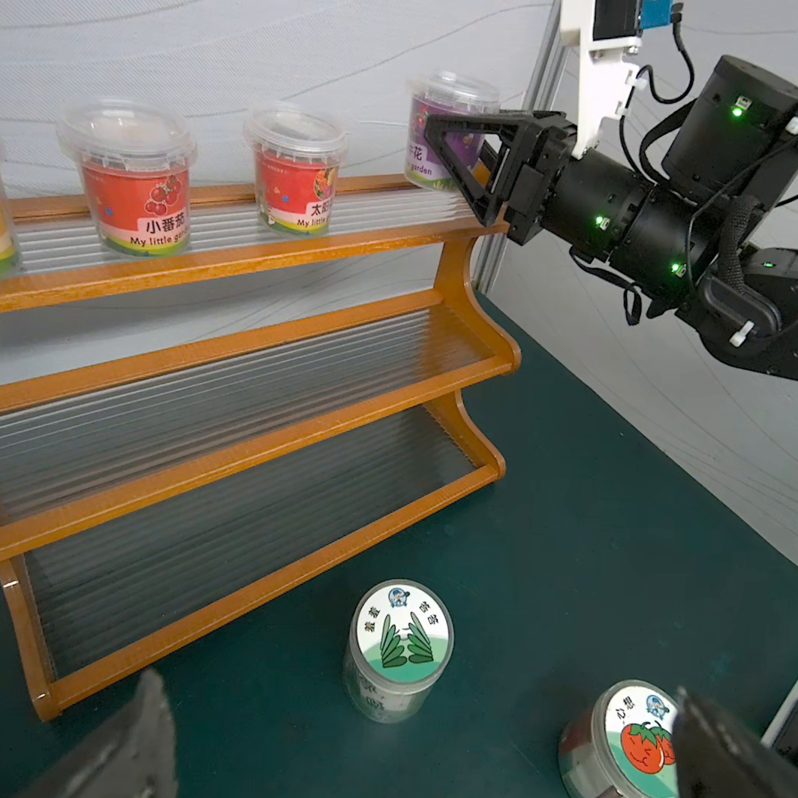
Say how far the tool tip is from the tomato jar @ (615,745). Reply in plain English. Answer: Measured at the fingertips, my distance to the tomato jar @ (615,745) is 363 millimeters.
